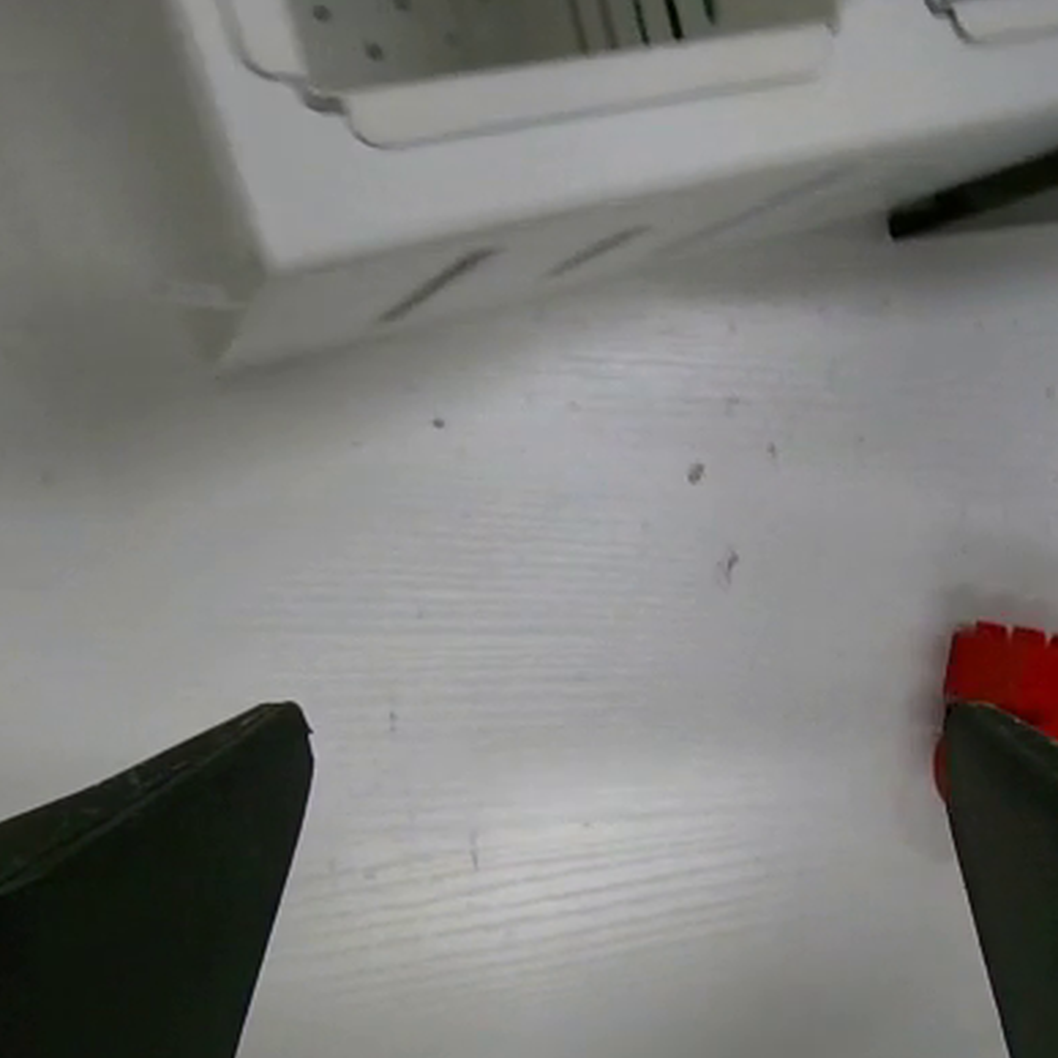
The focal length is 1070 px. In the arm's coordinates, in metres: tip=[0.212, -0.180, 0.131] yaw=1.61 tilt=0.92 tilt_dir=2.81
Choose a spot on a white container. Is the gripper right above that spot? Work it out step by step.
White container: at (454, 124)
Spot straight below the gripper: (419, 654)
Error right in the picture ≈ -0.024 m (measured in the arm's xy plane; from this camera angle, the point appears right of the landing spot)
Error up in the picture ≈ 0.076 m
Picture right, in the arm's axes = (cos(yaw), sin(yaw)) = (cos(1.61), sin(1.61)) = (-0.039, 0.999)
Picture up, in the arm's axes = (-sin(yaw), cos(yaw)) = (-0.999, -0.039)
Move = error right × picture right + error up × picture up = -0.024 × (-0.039, 0.999) + 0.076 × (-0.999, -0.039) = (-0.075, -0.027) m
New position = tip + move = (0.212, -0.180) + (-0.075, -0.027) = (0.137, -0.207) m
Length of the move = √((-0.075)² + (-0.027)²) = 0.080 m
Lined up (within 0.02 m)? 0.080 ≥ 0.02, so no
